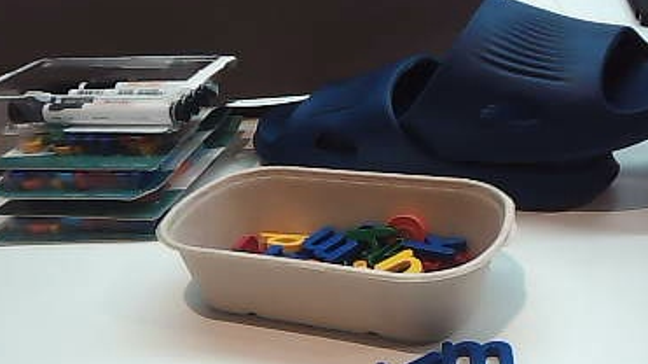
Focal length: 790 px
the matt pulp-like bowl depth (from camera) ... 376 mm
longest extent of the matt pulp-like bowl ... 173 mm
